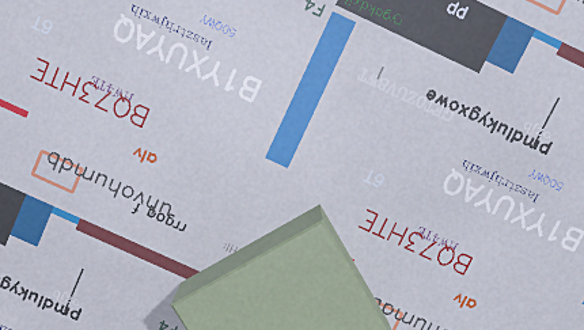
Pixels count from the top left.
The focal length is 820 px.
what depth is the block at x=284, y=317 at Looks like 159 millimeters.
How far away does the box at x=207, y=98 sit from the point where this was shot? It's 169 millimeters away.
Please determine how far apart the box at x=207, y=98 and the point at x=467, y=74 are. 53 millimeters
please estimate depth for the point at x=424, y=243 About 173 millimeters from the camera.
